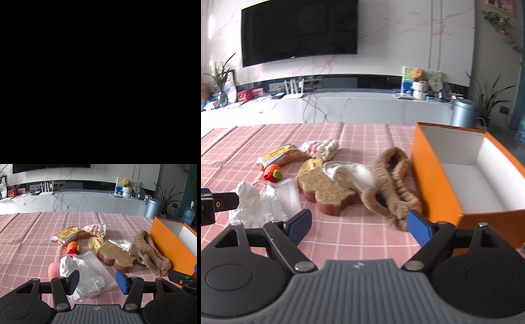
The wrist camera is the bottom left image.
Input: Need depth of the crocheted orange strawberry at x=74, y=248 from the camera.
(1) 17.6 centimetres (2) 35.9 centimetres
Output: 2
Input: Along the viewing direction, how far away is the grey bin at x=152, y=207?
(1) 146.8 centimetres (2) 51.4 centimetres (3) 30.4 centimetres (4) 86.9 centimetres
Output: 1
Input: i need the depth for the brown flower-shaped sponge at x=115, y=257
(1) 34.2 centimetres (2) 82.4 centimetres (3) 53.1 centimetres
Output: 1
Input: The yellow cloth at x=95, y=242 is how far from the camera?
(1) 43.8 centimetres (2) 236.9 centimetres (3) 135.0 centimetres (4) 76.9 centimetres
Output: 1
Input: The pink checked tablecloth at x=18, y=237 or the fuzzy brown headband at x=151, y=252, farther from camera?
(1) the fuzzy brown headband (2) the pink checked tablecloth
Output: 2
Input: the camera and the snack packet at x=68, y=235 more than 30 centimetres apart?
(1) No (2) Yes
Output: 2
